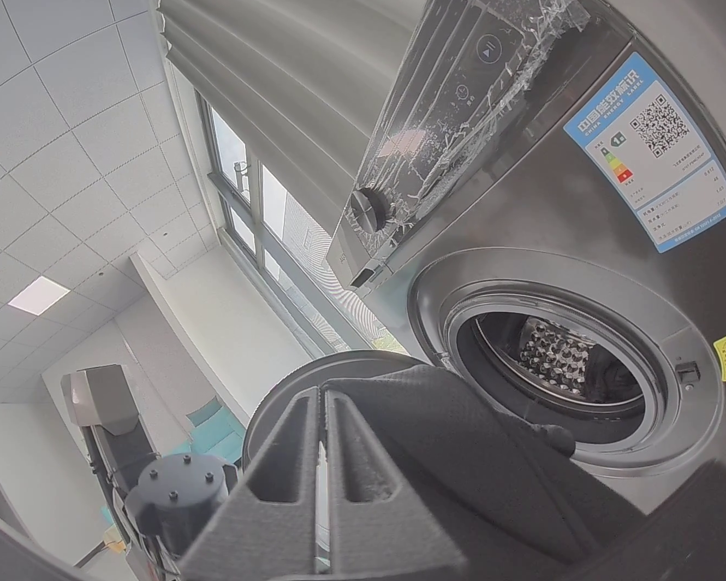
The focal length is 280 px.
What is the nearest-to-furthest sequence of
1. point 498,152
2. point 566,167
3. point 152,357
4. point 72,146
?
1. point 566,167
2. point 498,152
3. point 72,146
4. point 152,357

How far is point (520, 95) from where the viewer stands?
0.471ft

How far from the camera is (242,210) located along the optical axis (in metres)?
2.82

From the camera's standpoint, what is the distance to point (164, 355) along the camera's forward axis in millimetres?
3491

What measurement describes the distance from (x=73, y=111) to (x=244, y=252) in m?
2.85

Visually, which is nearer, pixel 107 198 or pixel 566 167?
pixel 566 167

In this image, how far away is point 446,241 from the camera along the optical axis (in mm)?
300

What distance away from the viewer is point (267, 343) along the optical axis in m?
3.78

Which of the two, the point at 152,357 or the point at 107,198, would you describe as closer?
the point at 107,198

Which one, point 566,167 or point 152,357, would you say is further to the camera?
point 152,357

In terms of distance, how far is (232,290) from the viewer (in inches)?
150.24

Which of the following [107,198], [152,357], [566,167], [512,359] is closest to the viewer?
[566,167]

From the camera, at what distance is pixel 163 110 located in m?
1.69

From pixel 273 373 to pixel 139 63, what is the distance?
146.26 inches

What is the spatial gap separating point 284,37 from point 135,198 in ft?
8.33

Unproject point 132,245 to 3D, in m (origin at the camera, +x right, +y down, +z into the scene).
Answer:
(-2.728, -0.451, 2.674)

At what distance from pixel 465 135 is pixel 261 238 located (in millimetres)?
2975

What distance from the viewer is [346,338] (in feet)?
9.61

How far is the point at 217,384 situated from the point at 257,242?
168.5cm

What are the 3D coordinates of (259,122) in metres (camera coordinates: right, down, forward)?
(-0.473, -0.780, 1.111)

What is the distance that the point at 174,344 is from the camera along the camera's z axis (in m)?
3.56

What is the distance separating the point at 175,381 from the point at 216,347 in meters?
0.84

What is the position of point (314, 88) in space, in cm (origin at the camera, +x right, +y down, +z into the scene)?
(-14.5, -66.7, 78.1)
